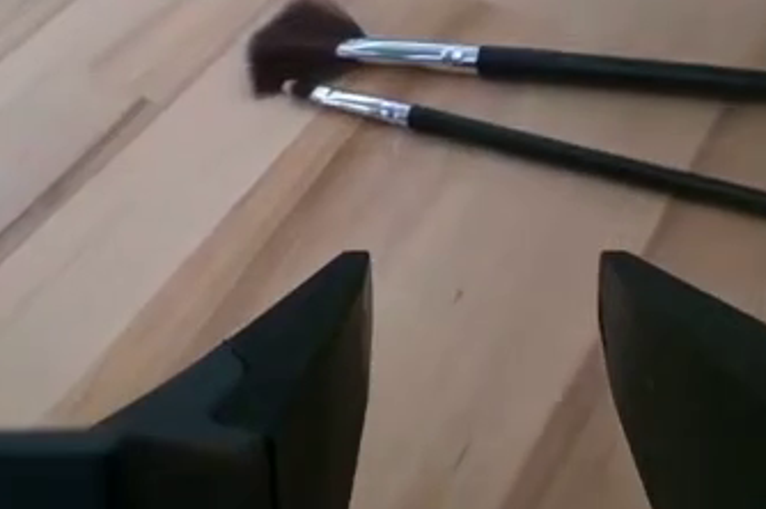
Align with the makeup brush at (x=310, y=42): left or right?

left

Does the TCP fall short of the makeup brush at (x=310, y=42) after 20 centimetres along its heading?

no

